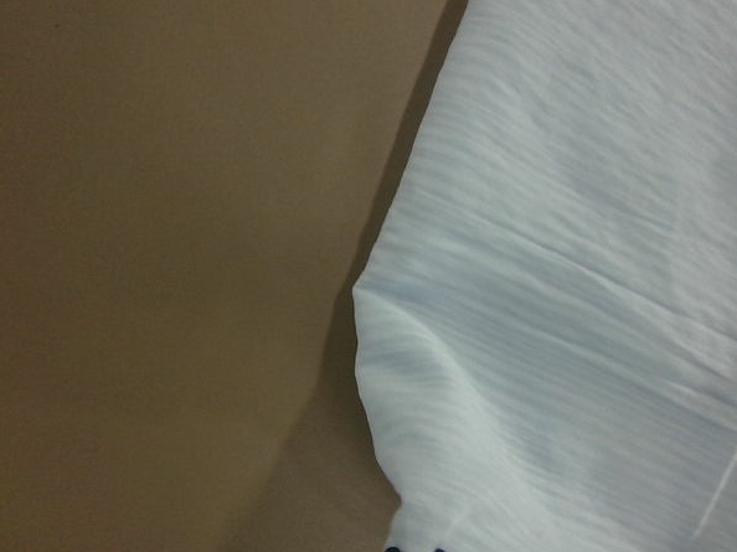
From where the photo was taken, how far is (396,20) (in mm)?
201

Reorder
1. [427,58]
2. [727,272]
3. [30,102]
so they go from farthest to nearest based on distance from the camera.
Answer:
[727,272]
[427,58]
[30,102]

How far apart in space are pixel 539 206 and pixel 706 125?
0.079 meters

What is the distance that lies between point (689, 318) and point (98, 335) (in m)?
0.213

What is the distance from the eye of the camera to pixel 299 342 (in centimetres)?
19.6

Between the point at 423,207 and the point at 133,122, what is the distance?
0.099m

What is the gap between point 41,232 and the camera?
180mm

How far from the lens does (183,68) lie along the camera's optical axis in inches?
7.36

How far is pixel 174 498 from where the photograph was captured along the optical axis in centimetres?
18.9

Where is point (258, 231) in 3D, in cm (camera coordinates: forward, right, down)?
(19.2, -3.6, -1.5)

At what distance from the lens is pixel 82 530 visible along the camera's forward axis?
184mm

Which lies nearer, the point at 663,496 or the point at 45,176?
the point at 45,176

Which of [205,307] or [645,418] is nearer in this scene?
[205,307]

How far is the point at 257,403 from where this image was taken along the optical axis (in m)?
0.193

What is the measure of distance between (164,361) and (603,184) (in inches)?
6.61

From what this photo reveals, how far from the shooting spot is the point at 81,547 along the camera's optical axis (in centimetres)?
18.4

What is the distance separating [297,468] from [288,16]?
152 millimetres

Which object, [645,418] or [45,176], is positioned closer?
[45,176]

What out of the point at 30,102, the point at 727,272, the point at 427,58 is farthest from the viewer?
the point at 727,272

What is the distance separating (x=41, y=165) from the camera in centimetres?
17.9

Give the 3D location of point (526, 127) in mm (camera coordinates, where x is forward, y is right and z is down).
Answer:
(208, 57, -54)

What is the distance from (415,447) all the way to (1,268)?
137mm

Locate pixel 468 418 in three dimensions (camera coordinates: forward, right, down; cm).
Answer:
(18.4, 3.2, 4.5)
